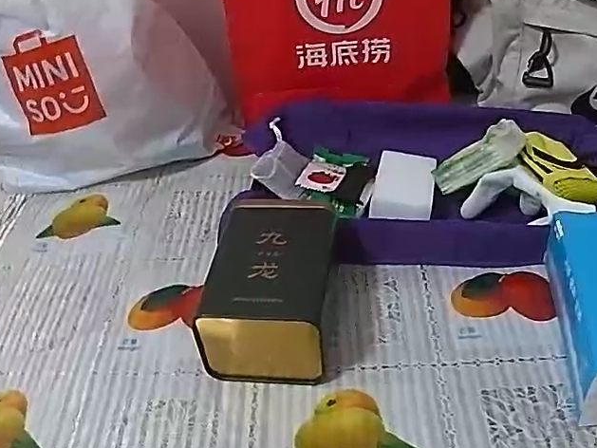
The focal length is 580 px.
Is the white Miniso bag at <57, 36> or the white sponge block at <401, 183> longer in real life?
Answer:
The white Miniso bag
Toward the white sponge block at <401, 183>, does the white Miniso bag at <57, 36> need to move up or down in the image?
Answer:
Down
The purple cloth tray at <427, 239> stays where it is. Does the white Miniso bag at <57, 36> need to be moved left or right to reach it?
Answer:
Right
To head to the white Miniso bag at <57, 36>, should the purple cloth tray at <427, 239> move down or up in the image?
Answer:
Up
